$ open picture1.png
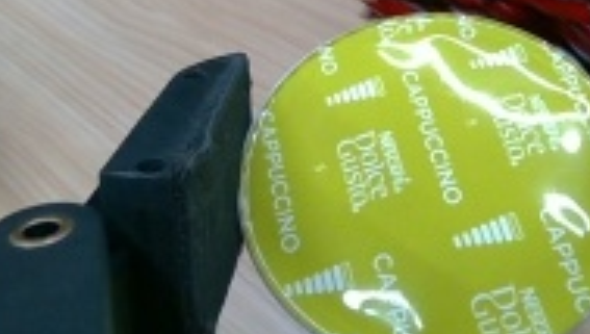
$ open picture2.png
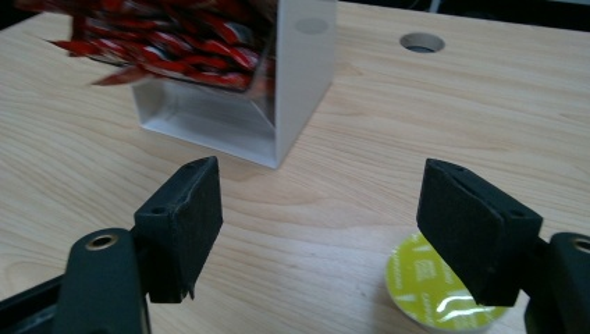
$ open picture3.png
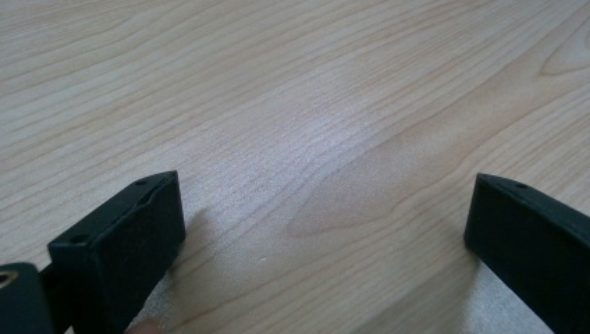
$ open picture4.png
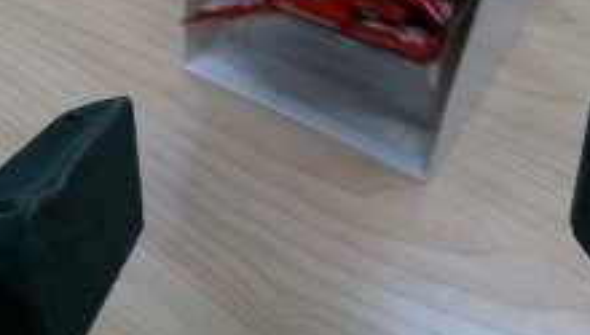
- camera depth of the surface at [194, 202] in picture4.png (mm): 246
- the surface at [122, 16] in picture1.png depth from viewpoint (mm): 384
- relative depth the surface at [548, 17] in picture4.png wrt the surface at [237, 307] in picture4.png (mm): 103
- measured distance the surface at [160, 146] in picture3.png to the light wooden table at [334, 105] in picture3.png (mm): 69
